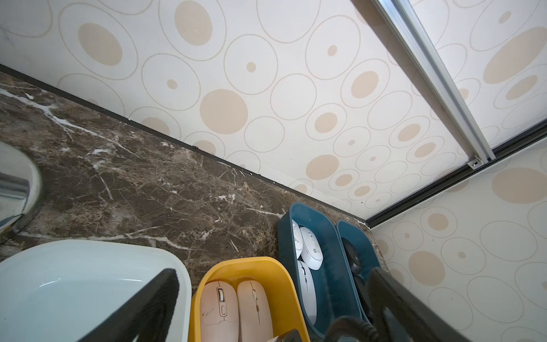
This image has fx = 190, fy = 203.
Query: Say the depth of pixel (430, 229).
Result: Pixel (430, 229) sits about 69.4 cm away.
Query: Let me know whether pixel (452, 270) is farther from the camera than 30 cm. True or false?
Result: true
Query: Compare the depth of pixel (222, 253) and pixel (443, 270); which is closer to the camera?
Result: Pixel (222, 253) is the nearer one.
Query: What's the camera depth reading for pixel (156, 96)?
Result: It's about 38.7 cm away.
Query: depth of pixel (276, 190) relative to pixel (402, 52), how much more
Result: The gap is 16.8 cm.
